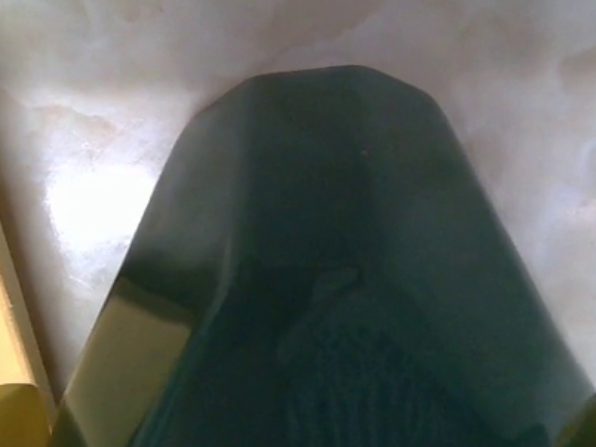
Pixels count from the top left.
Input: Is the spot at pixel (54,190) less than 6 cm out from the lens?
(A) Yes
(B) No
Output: (B)
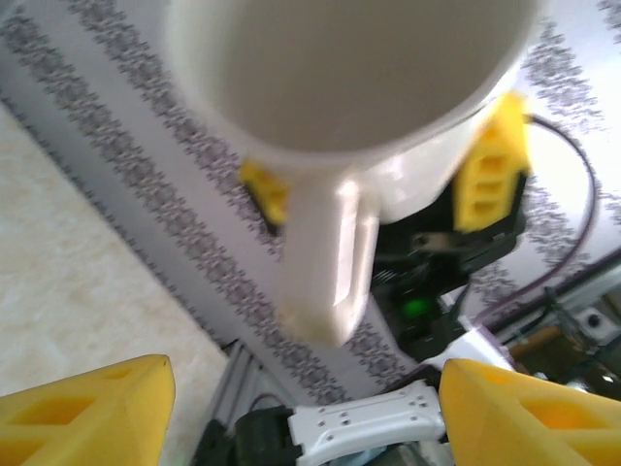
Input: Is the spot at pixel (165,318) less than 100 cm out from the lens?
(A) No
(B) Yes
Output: (B)
